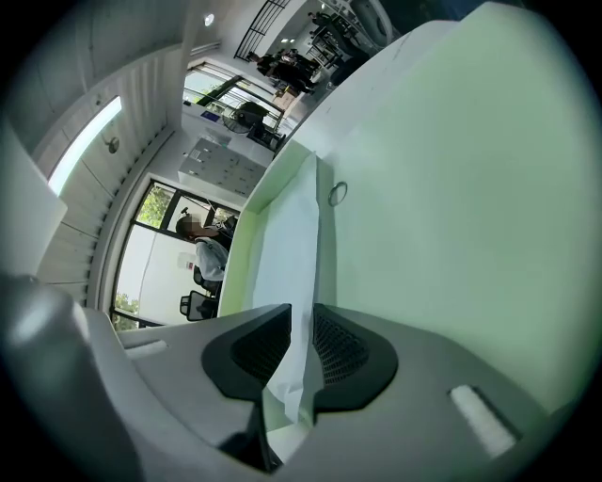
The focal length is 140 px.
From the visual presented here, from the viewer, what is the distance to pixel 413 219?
0.252ft

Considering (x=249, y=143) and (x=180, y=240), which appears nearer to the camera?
(x=180, y=240)

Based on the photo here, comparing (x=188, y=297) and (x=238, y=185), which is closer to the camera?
(x=188, y=297)

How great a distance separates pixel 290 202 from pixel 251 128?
150.58 inches

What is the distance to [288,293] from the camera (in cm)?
15.5

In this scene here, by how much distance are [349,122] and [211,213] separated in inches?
129.54

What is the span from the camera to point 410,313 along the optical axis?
0.204 ft

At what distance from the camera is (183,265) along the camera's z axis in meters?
1.885

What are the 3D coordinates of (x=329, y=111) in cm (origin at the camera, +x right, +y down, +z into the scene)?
(5.7, -26.1, 23.7)

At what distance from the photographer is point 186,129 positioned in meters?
2.261

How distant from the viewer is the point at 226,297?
23.0cm

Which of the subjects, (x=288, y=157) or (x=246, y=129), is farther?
(x=246, y=129)

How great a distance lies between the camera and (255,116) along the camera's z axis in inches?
119.23

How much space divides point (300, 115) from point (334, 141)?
3.473 metres

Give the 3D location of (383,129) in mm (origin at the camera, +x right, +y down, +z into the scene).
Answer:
(83, -111, 114)

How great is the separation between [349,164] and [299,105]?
4.387 m

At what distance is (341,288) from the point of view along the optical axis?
4.15 inches

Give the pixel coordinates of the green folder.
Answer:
(451, 188)
